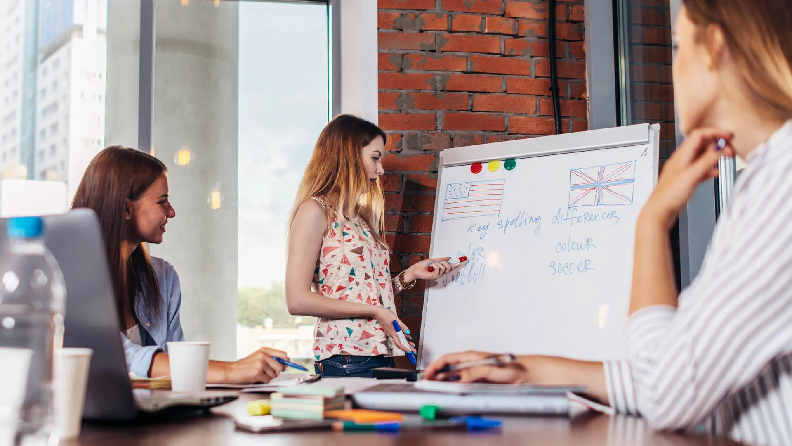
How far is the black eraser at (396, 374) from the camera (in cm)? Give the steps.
Edges: (371, 372), (418, 375)
Physical size ≈ 9.0 cm
Apparent size = √((418 - 371)² + (375 - 372)²) = 47 px
Focal length ≈ 630 px
Distance = focal length · physical size / apparent size = 630 · 9.0 / 47 = 120.6 cm
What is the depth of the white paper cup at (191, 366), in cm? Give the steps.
Edges: (188, 341), (188, 392)
Physical size ≈ 8.5 cm
Apparent size = 392 - 341 = 51 px
Distance = focal length · physical size / apparent size = 630 · 8.5 / 51 = 105.0 cm
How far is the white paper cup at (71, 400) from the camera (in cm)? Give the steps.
Edges: (75, 347), (60, 440)
Physical size ≈ 10.4 cm
Apparent size = √((75 - 60)² + (440 - 347)²) = 94 px
Distance = focal length · physical size / apparent size = 630 · 10.4 / 94 = 69.7 cm
